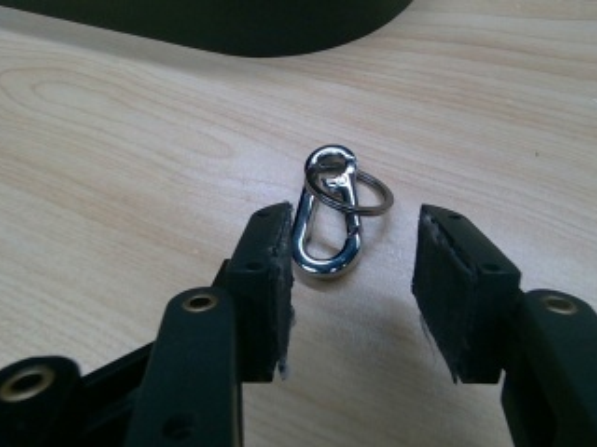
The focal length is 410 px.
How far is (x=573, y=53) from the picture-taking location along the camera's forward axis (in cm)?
16.2

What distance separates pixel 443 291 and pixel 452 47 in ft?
0.431

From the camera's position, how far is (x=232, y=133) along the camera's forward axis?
0.528 ft

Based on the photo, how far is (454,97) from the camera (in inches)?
6.18

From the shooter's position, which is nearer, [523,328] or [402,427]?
[523,328]

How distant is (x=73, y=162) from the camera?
16.3 centimetres

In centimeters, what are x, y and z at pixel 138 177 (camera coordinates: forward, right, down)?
(15.5, -5.9, -1.7)

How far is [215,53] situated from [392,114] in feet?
0.283

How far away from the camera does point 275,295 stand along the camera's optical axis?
76 millimetres

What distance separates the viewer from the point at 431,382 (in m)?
0.110

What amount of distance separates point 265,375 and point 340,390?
0.042 metres

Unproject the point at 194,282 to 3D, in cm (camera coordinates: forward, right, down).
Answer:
(13.3, -3.3, 1.9)

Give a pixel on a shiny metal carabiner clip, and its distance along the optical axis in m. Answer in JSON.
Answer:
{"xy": [329, 228], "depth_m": 0.124}

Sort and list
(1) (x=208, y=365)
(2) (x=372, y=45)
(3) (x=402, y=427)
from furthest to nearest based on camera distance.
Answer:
(2) (x=372, y=45) > (3) (x=402, y=427) > (1) (x=208, y=365)

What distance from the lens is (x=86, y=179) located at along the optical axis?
15.8 cm

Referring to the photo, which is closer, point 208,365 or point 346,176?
point 208,365

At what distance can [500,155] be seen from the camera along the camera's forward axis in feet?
0.465

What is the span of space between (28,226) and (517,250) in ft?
0.552
